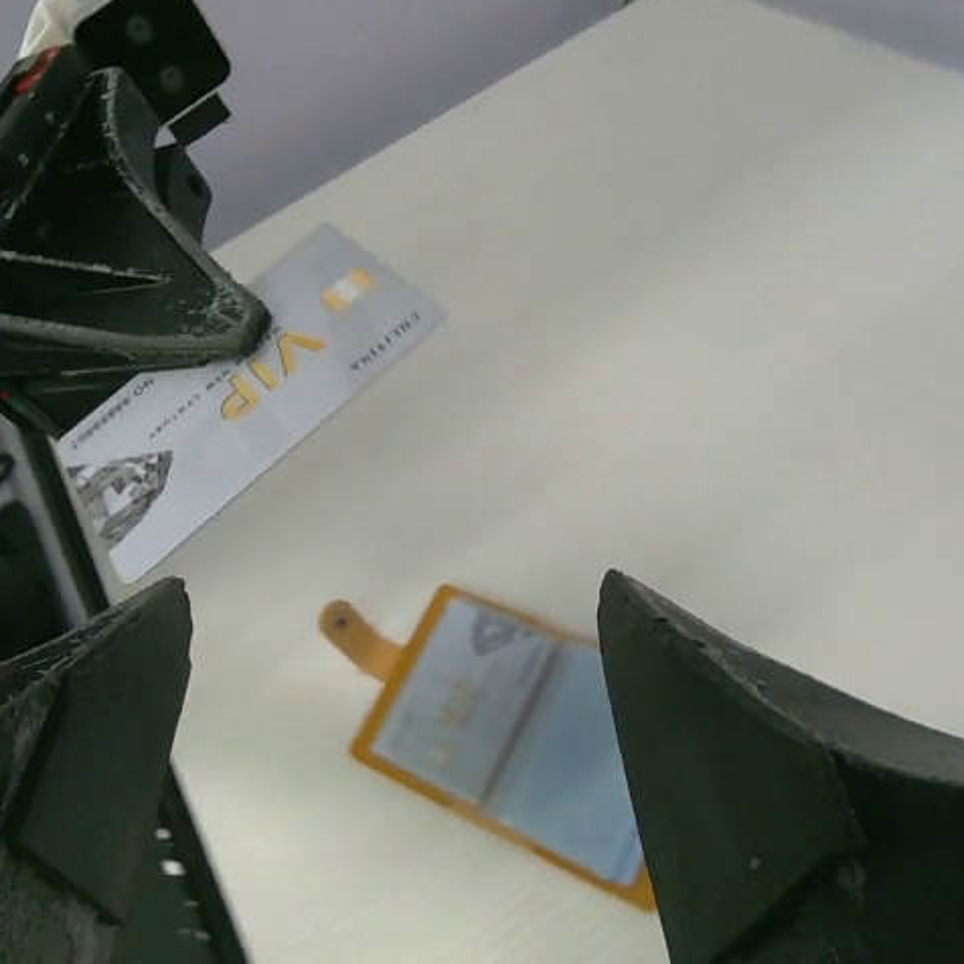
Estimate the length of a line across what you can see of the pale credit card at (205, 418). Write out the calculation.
Physical span ≈ 8.6 cm
Opposite edges: (89, 517), (388, 265)
Apparent span = √((388 - 89)² + (517 - 265)²) = 391 px
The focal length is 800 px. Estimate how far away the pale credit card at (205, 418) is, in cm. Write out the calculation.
Distance = focal length × physical span / apparent span = 800 × 8.6 / 391 = 17.6 cm
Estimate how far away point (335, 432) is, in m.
0.527
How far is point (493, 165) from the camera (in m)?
0.652
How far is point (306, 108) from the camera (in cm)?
71.9
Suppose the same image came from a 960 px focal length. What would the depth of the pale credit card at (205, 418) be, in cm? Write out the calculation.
Distance = focal length × physical span / apparent span = 960 × 8.6 / 391 = 21.1 cm
